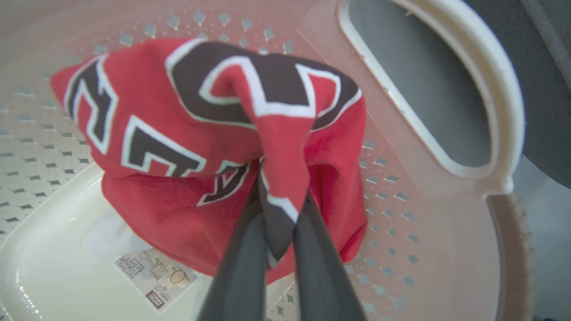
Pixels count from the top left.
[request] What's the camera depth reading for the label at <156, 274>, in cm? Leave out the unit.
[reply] 19.1
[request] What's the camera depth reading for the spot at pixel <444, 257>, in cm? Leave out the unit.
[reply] 11.2
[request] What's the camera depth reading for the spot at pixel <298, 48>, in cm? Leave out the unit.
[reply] 11.5
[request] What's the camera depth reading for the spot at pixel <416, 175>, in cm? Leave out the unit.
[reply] 11.5
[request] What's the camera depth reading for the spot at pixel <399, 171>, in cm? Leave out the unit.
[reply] 12.2
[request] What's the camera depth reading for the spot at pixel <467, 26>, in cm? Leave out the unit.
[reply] 6.3
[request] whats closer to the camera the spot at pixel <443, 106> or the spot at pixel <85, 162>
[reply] spot at pixel <85, 162>
